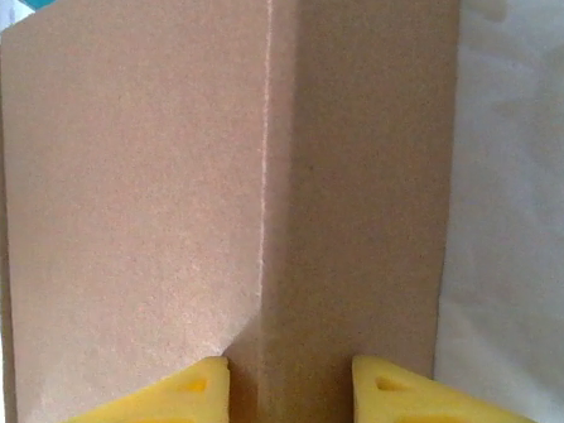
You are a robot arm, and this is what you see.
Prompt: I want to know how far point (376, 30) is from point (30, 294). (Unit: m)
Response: 0.146 m

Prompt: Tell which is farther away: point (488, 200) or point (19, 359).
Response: point (19, 359)

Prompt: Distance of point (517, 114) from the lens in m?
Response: 0.096 m

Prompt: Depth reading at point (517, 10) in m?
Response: 0.094 m

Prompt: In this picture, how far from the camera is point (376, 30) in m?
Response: 0.086 m

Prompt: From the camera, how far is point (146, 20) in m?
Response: 0.103 m

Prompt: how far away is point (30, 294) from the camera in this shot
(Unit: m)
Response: 0.171 m

